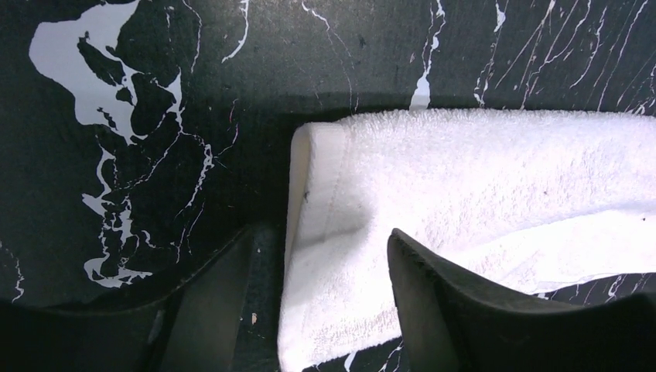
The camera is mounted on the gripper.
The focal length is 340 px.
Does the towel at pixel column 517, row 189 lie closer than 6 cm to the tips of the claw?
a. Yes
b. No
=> b
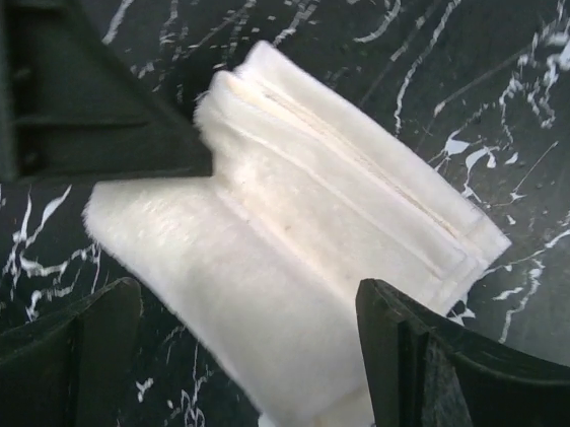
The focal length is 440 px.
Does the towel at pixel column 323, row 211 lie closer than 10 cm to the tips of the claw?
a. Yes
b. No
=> a
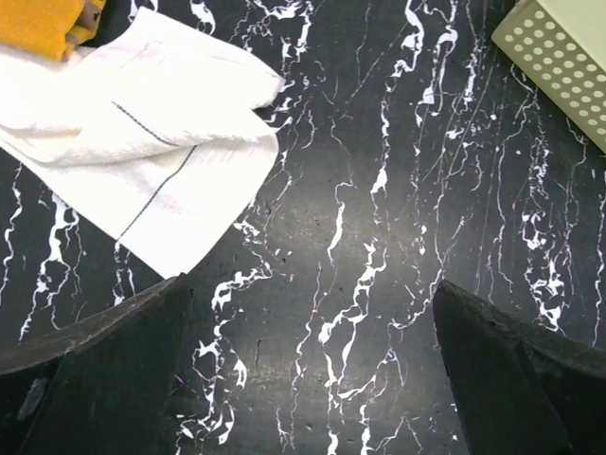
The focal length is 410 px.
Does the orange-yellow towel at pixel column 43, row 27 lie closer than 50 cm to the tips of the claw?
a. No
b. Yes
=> b
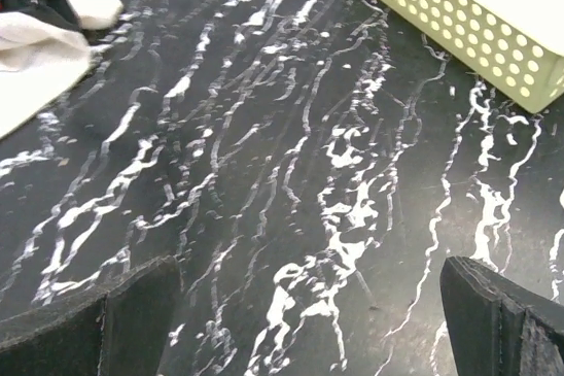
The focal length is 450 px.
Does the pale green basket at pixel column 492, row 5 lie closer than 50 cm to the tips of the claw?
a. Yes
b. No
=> a
